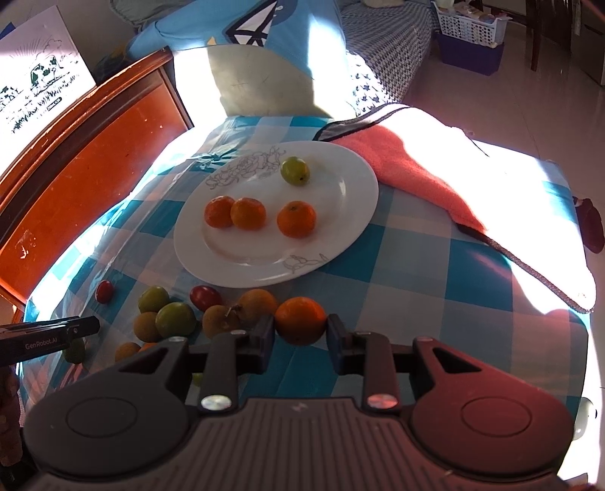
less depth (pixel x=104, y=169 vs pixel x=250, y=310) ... pixel x=250, y=310
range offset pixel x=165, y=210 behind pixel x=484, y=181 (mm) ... 119
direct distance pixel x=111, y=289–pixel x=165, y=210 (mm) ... 120
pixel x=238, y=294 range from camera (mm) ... 219
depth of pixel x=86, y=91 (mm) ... 304
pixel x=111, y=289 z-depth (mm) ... 256
